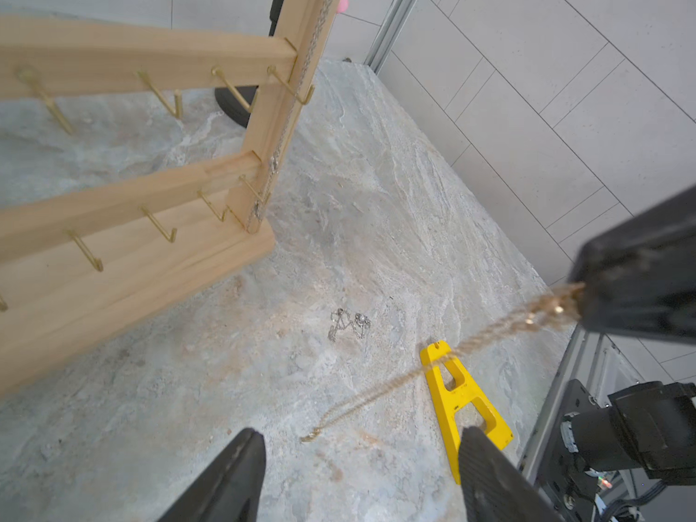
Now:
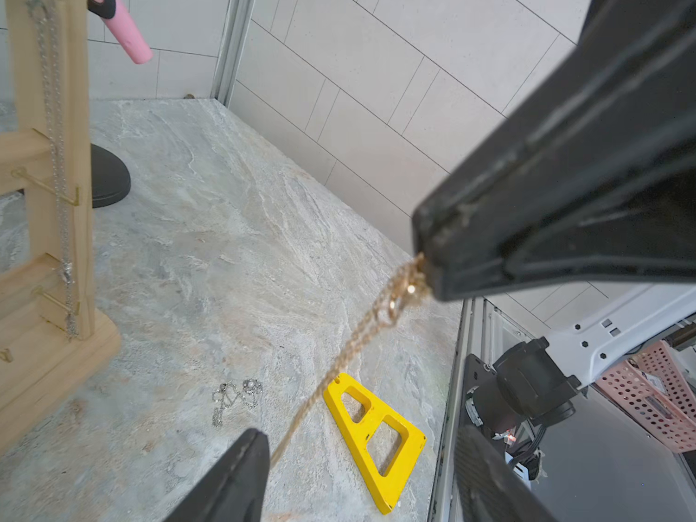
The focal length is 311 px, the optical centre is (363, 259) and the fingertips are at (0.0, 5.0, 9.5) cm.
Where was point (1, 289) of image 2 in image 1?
[225, 166]
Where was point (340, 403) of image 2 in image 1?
[436, 367]
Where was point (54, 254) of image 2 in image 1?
[258, 152]
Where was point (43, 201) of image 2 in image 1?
[272, 102]
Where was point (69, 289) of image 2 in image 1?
[271, 178]
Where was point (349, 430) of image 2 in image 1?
[440, 394]
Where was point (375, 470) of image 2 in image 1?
[458, 440]
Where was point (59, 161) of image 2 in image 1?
[305, 65]
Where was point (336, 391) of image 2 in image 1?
[434, 355]
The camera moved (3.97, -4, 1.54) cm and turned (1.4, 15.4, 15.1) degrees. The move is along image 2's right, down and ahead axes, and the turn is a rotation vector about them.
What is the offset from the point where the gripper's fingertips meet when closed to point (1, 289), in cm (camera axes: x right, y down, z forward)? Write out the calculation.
Same point in image 1: (225, 166)
Lens distortion: small
Without the rotation = (225, 166) rotated by (-1.4, -15.4, -15.1) degrees = (86, 216)
Shift in x = 86 − 1 = 85 px
Pixels from centre = 86 − 363 = -277 px
Depth = (focal length × move right − pixels from centre × move ahead) ÷ shift = (311 × 3.97 − (-277) × 1.54) ÷ 85 = (1234.67 − (-426.58)) ÷ 85 = 1661.25 ÷ 85 = 19.5 cm
Right of the camera ≈ -22.8 cm
Down from the camera ≈ 1.7 cm
Offset = (right, down, depth) − fingertips = (-22.8, 1.7, 19.5) − (0.0, 5.0, 9.5) = (-22.8, -3.3, 10.0) cm
Between the fingers? no
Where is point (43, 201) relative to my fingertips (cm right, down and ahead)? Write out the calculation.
Same point in image 1: (272, 102)
Lens distortion: small
Without the rotation = (272, 102) rotated by (-1.4, -15.4, -15.1) degrees = (129, 134)
Shift in x = 129 − 43 = 86 px
Pixels from centre = 129 − 363 = -234 px
Depth = (focal length × move right − pixels from centre × move ahead) ÷ shift = (311 × 3.97 − (-234) × 1.54) ÷ 86 = (1234.67 − (-360.36)) ÷ 86 = 1595.03 ÷ 86 = 18.5 cm
Right of the camera ≈ -19.1 cm
Down from the camera ≈ -3.3 cm
Offset = (right, down, depth) − fingertips = (-19.1, -3.3, 18.5) − (0.0, 5.0, 9.5) = (-19.1, -8.3, 9.0) cm
Between the fingers? no
